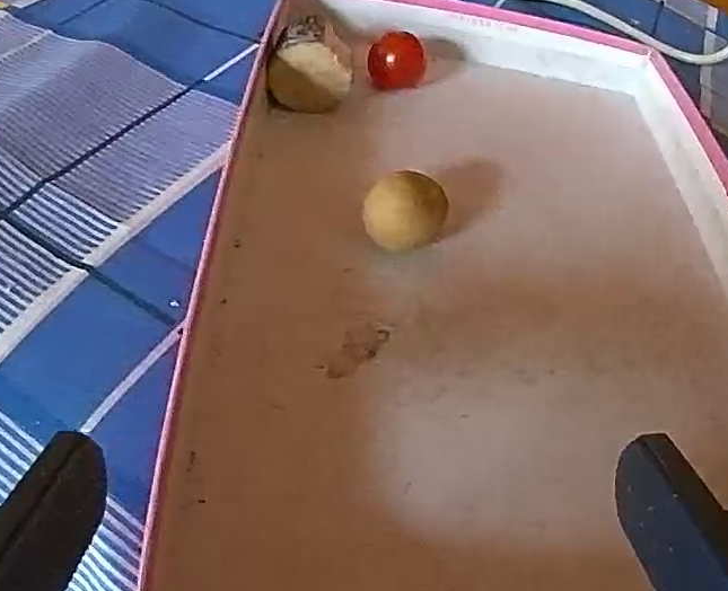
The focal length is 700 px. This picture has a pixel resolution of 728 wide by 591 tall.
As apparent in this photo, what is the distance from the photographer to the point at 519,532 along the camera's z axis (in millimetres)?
164

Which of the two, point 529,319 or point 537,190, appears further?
point 537,190

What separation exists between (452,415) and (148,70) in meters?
0.196

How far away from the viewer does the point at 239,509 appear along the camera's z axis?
157 mm

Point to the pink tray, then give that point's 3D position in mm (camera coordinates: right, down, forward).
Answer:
(725, 178), at (143, -44, 244)

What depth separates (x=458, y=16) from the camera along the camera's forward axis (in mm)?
303

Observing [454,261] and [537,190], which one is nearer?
[454,261]

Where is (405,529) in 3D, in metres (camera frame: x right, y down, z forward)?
(0.010, 0.056, 0.160)

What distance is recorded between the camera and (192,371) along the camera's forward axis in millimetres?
162

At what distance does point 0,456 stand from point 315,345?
9.1 cm

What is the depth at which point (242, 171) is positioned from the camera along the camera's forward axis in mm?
216

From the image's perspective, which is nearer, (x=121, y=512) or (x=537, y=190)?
(x=121, y=512)

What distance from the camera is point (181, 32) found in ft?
0.992

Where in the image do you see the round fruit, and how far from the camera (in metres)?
(404, 212), 0.207 metres

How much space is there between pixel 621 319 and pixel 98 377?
16.2cm

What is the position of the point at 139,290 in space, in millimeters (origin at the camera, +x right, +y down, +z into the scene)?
(-65, -1, 194)

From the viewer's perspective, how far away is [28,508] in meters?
0.085

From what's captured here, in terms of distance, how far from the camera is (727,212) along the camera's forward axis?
23.9cm

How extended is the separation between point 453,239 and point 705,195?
113mm
